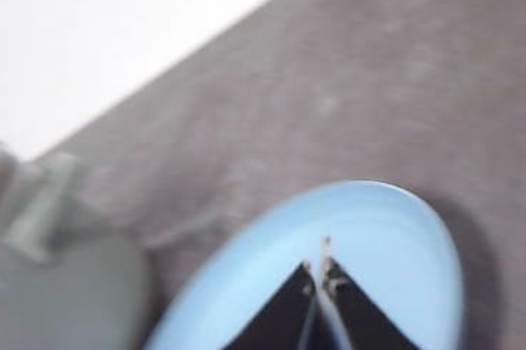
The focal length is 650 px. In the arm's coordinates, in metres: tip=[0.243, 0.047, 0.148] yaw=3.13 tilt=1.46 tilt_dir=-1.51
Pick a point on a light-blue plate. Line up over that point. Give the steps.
Light-blue plate: pixel (389, 241)
Spot straight below the gripper: below the image
Offset right in the image ≈ -0.034 m
Offset up in the image ≈ 0.167 m
Image right, in the arm's axes = (cos(yaw), sin(yaw)) = (cos(3.13), sin(3.13)) = (-1.000, 0.012)
Image up, in the arm's axes = (-sin(yaw), cos(yaw)) = (-0.012, -1.000)
Move = offset right * image right + offset up * image up = -0.034 * (-1.000, 0.012) + 0.167 * (-0.012, -1.000) = (0.032, -0.167) m
Goal = tip + move = (0.243, 0.047) + (0.032, -0.167) = (0.275, -0.120) m
Distance to move = sqrt(0.032^2 + (-0.167)^2) = 0.170 m
Lined up already (within 0.02 m)? 0.170 >= 0.02, so no
